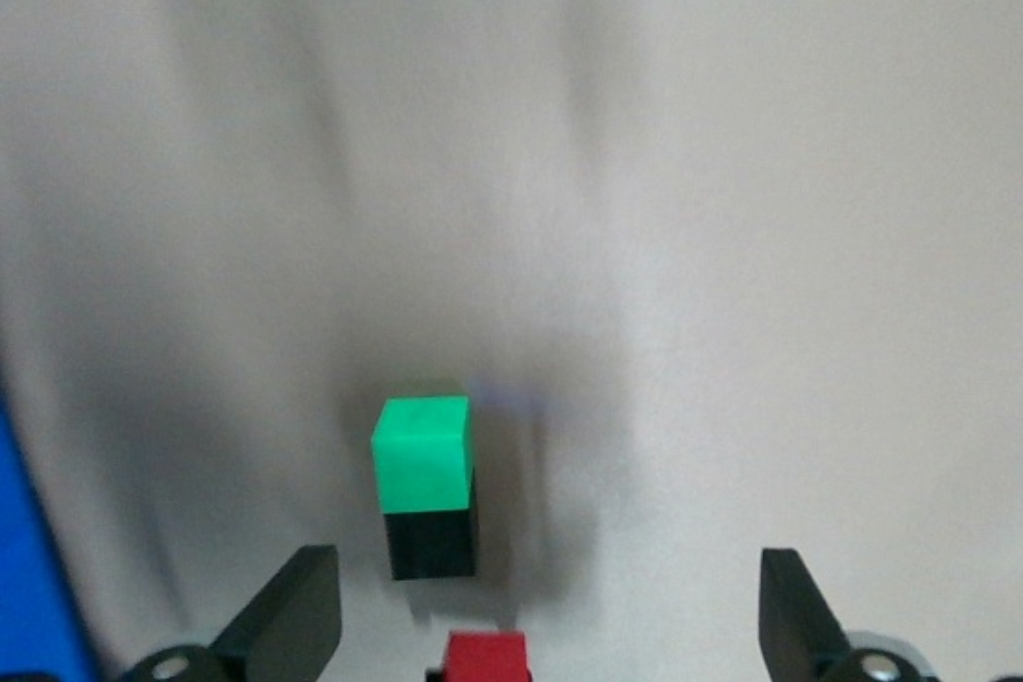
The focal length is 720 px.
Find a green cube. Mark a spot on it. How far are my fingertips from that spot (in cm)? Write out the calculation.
Where the fingertips would meet: pixel (551, 594), depth: about 16.4 cm
Green cube: pixel (420, 435), depth: about 25.0 cm
Forward = object depth - fingertip depth = 25.0 - 16.4 = 8.6 cm
Right of the fingertips: about -5.1 cm
Down from the fingertips: about -2.3 cm
Total distance = sqrt(forward^2 + right^2 + down^2) = sqrt(8.6^2 + (-5.1)^2 + (-2.3)^2) = 10.3 cm
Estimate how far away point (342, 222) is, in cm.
26.3
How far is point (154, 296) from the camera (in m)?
0.264
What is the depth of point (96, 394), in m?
0.274
